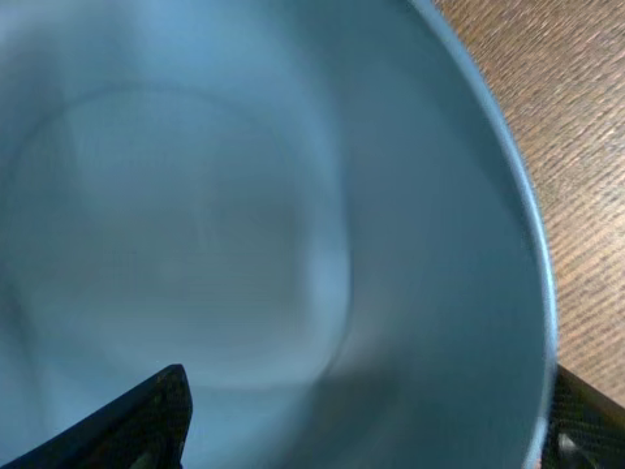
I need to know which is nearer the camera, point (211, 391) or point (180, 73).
point (180, 73)
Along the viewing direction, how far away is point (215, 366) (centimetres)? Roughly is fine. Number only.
14
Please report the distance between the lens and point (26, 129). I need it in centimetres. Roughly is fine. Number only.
13
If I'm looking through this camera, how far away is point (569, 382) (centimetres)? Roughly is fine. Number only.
7
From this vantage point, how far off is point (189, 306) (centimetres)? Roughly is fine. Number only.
14
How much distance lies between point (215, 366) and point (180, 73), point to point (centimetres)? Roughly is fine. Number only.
9
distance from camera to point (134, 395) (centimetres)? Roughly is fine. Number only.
8
